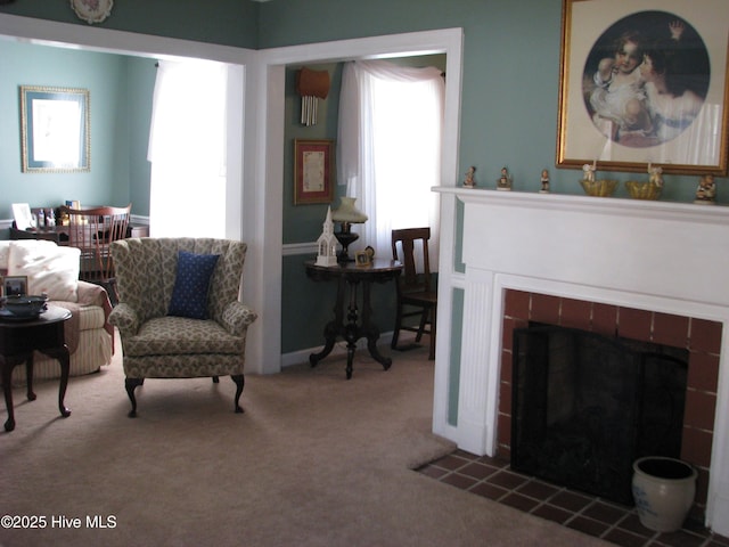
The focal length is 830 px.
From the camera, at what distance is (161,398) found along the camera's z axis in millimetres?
4957

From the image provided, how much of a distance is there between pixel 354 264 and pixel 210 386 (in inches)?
49.1

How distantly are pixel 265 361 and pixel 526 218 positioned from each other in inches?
93.9

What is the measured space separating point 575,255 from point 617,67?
841 mm

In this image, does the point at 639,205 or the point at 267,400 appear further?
the point at 267,400

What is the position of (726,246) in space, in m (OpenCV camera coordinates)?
(1.42, -0.11, 3.25)

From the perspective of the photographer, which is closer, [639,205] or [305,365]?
[639,205]

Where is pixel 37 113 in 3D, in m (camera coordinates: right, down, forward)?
(-2.86, -1.40, 7.21)

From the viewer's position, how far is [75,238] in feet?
21.8

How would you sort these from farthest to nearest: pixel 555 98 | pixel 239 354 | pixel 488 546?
pixel 239 354
pixel 555 98
pixel 488 546

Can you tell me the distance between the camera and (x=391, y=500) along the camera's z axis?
3652mm

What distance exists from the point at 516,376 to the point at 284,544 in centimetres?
142

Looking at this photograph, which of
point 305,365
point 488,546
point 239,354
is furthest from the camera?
point 305,365

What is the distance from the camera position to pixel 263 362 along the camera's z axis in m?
5.59

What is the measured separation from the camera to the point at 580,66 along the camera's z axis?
3.72 meters

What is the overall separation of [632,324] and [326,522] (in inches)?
62.3

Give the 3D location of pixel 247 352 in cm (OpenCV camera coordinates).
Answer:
(-80, 54, 563)

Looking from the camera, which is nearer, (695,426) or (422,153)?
(695,426)

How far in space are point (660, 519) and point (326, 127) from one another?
3567 mm

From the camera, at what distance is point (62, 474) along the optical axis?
3.80 metres

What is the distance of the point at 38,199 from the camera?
729 centimetres

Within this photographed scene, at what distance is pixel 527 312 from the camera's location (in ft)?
13.2

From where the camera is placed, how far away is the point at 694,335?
3.45 metres
